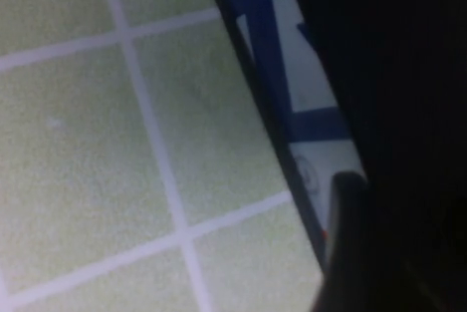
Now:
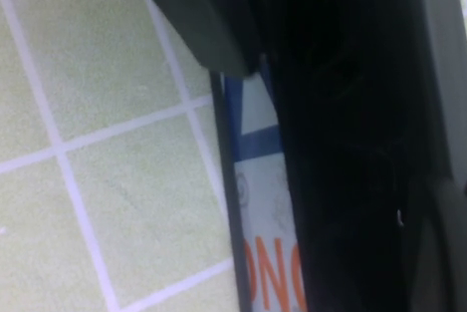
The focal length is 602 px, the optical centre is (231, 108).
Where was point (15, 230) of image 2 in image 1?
[71, 125]
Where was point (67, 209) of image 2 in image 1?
[131, 106]
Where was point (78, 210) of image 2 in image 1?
[144, 109]
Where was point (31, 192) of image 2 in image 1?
[90, 82]
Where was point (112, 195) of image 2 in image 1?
[183, 95]
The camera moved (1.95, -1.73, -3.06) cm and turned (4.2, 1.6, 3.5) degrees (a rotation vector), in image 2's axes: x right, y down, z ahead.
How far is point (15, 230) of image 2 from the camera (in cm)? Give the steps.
In image 1: (71, 125)
Lens distortion: small
Corrected for the turn = (71, 125) rotated by (-4.2, -1.6, -3.5) degrees = (55, 180)
Disparity in y = 180 − 230 = -50 px
Pixels from centre = 180 − 108 = 72 px
Depth = (focal length × move down − pixels from centre × move ahead) ÷ disparity = (602 × (-1.73) − 72 × (-3.06)) ÷ (-50) = (-1041.46 − (-220.32)) ÷ (-50) = -821.14 ÷ (-50) = 16.4 cm
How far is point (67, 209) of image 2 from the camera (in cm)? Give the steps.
In image 1: (131, 106)
Lens distortion: small
Corrected for the turn = (131, 106) rotated by (-4.2, -1.6, -3.5) degrees = (115, 157)
Disparity in y = 157 − 209 = -52 px
Pixels from centre = 157 − 108 = 49 px
Depth = (focal length × move down − pixels from centre × move ahead) ÷ disparity = (602 × (-1.73) − 49 × (-3.06)) ÷ (-52) = (-1041.46 − (-149.94)) ÷ (-52) = -891.52 ÷ (-52) = 17.1 cm
